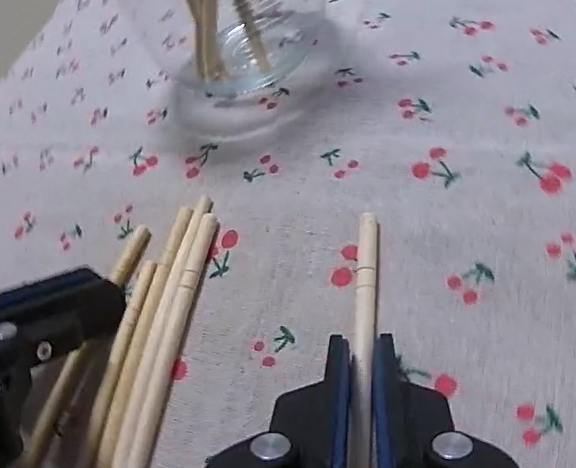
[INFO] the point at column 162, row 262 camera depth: 6.7 inches.
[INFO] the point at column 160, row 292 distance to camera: 6.4 inches.
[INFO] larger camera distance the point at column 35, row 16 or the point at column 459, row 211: The point at column 35, row 16.
